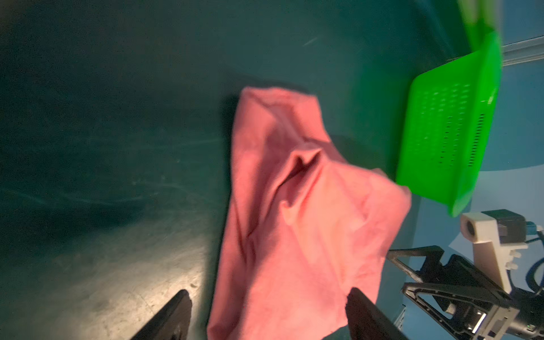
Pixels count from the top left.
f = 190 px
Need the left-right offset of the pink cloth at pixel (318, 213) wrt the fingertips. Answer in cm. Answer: right: 4.6 centimetres
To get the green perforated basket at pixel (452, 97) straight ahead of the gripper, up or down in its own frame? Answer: up
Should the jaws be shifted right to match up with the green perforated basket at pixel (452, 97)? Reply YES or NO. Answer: YES
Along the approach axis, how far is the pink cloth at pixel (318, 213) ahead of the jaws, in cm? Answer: 8.1 centimetres
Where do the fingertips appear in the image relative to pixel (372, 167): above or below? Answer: below
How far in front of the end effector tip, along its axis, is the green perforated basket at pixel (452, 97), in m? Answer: 0.235 metres
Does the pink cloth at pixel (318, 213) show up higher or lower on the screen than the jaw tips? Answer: higher
